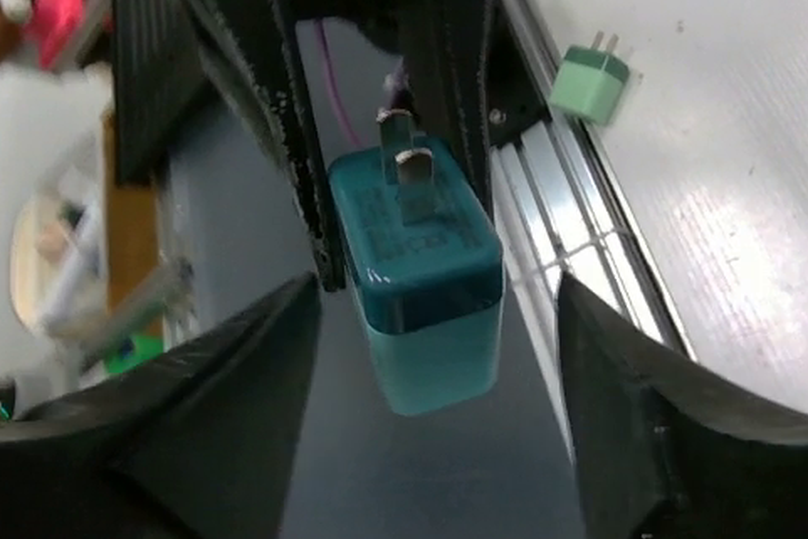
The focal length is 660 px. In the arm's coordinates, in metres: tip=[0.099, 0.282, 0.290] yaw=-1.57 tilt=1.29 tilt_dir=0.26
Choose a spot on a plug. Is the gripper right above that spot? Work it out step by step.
Plug: pixel (417, 276)
Where the gripper would land: (804, 365)
Offset right in the image ≈ 0.023 m (as if seen from straight overhead; perspective puts the point's pixel left of the landing spot)
Offset up in the image ≈ -0.004 m
Image right, in the arm's axes = (cos(yaw), sin(yaw)) = (cos(-1.57), sin(-1.57)) = (0.001, -1.000)
Image up, in the arm's axes = (-sin(yaw), cos(yaw)) = (1.000, 0.001)
Move = offset right × image right + offset up × image up = 0.023 × (0.001, -1.000) + (-0.004) × (1.000, 0.001) = (-0.004, -0.023) m
Target = tip + move = (0.099, 0.282) + (-0.004, -0.023) = (0.095, 0.259) m
Distance to move = √((-0.004)² + (-0.023)²) = 0.023 m
Lined up (within 0.02 m)? 0.023 ≥ 0.02, so no
